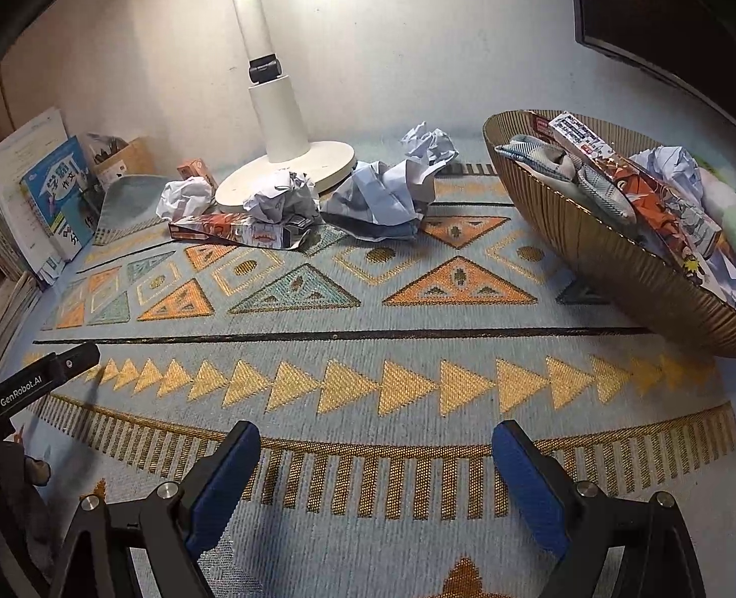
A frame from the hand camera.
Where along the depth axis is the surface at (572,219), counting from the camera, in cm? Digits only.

10.2

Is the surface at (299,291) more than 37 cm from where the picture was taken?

No.

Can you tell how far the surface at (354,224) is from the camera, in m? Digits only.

0.208

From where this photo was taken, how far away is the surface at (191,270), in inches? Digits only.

9.3

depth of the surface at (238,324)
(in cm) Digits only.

18.1

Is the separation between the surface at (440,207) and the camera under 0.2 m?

No.

